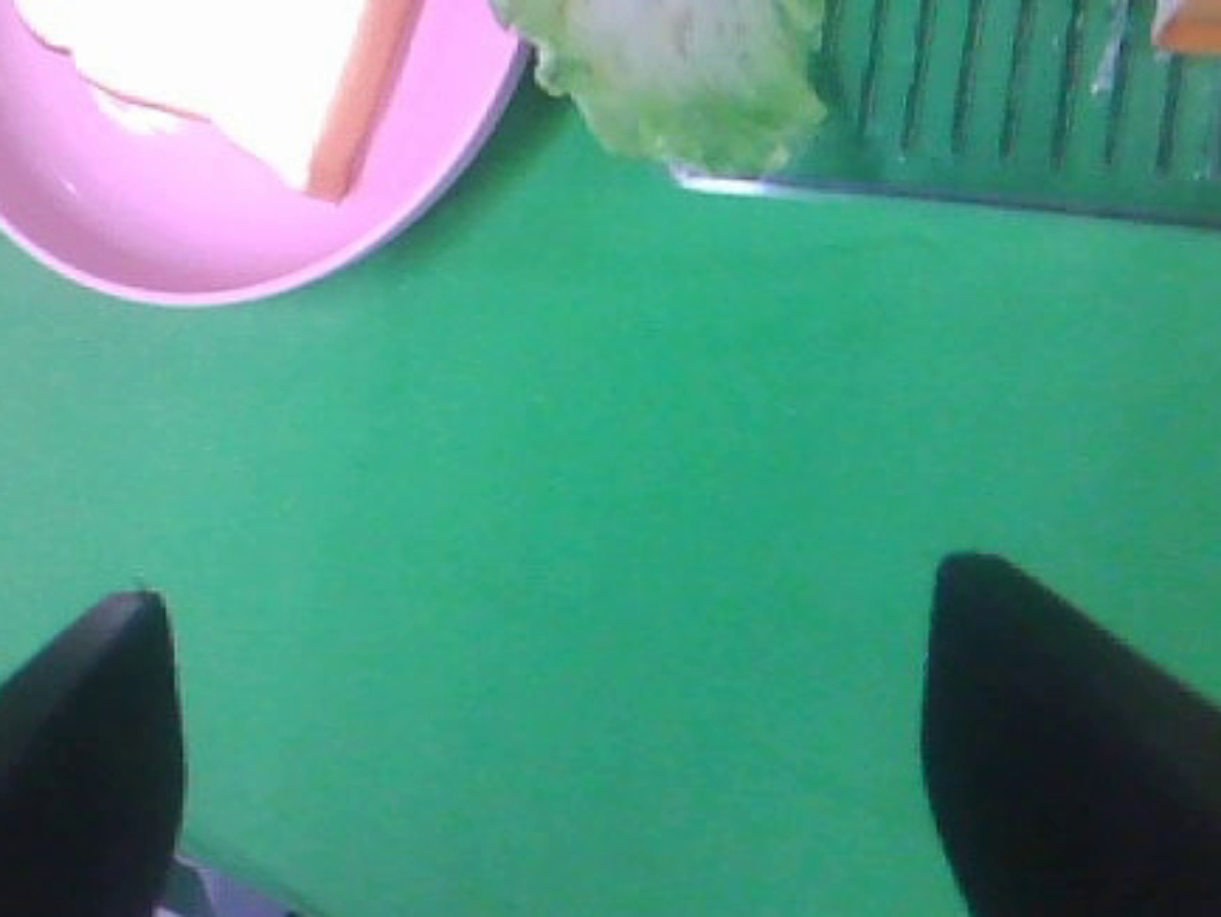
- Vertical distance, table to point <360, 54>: 0.7 inches
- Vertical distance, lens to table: 13.4 inches
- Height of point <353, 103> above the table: 0.6 inches
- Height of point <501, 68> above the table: 1.0 inches
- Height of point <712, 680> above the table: 0.0 inches
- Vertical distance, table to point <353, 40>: 0.8 inches
